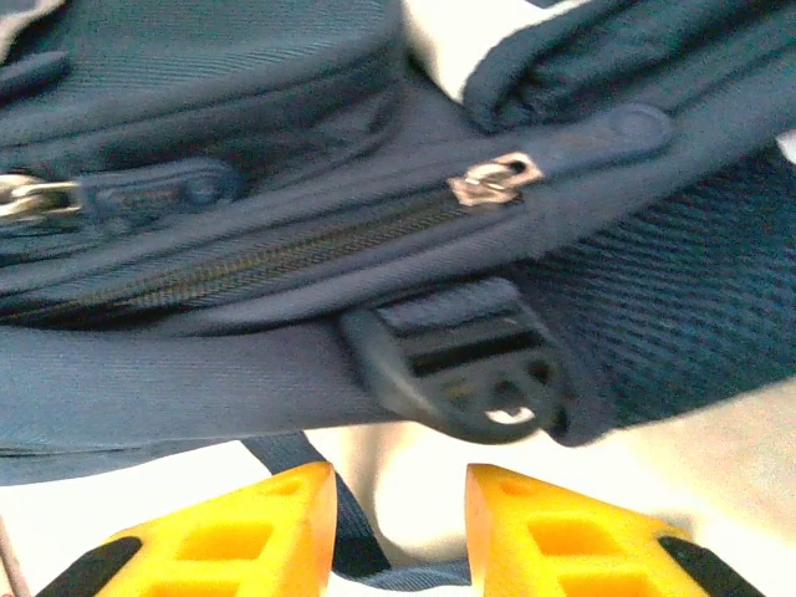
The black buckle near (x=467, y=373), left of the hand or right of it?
right

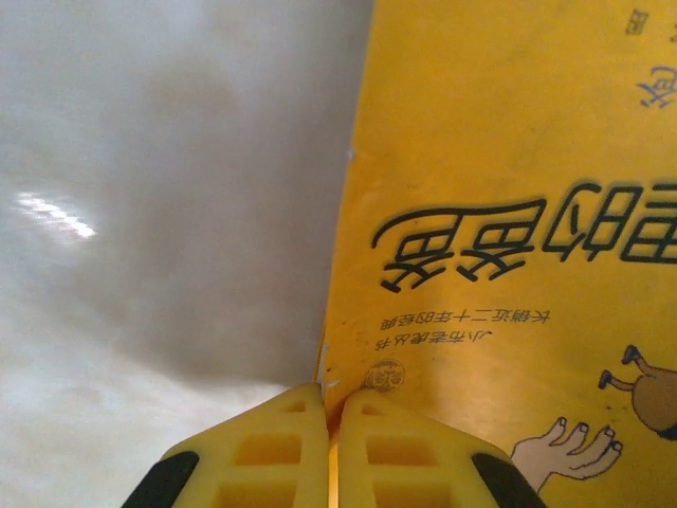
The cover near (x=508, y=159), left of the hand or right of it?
right

